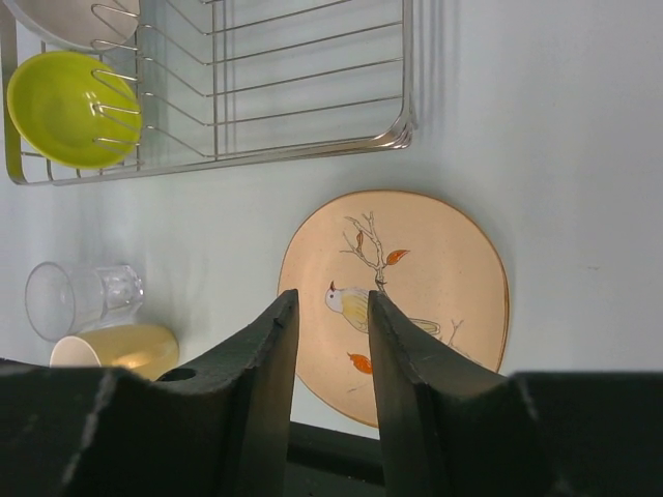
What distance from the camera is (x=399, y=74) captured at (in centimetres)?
34.6

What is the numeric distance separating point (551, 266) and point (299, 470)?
30.9cm

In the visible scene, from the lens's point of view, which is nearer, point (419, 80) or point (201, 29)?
point (419, 80)

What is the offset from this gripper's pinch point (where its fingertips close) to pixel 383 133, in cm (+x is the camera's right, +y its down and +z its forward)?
(4.1, -11.6, 19.0)

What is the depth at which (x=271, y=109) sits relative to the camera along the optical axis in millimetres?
398

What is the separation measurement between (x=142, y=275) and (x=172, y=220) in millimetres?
83

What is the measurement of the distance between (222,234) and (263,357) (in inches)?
14.36

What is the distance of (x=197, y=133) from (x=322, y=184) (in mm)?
161

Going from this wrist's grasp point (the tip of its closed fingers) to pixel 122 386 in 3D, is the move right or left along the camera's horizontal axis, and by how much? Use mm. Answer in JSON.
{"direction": "left", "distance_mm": 17}

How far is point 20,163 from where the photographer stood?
0.392m

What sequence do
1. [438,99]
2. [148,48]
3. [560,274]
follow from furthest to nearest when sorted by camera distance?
[148,48] > [438,99] > [560,274]

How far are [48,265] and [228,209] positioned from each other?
0.196 metres

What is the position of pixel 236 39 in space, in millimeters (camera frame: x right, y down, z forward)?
(-101, -215, 409)

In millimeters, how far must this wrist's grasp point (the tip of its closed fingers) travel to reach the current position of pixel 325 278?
227

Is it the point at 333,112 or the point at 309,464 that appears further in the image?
the point at 309,464

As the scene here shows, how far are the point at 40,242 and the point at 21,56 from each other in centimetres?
25.8

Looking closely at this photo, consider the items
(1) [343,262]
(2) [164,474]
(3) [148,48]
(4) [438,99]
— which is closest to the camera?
(2) [164,474]

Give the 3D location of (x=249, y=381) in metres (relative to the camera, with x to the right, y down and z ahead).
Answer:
(-0.015, 0.023, 0.070)

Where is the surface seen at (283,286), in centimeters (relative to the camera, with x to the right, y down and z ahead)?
(-4.9, 3.3, 37.7)

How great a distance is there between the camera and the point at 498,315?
0.307m

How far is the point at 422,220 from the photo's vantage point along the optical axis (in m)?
0.333

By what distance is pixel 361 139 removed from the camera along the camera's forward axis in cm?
35.6

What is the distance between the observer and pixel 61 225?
538 mm

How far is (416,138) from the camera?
0.345 metres

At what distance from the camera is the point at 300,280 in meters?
0.379

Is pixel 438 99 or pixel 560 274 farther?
pixel 438 99

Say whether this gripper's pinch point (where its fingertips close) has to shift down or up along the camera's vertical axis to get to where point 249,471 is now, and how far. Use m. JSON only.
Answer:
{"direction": "down", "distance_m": 0.022}
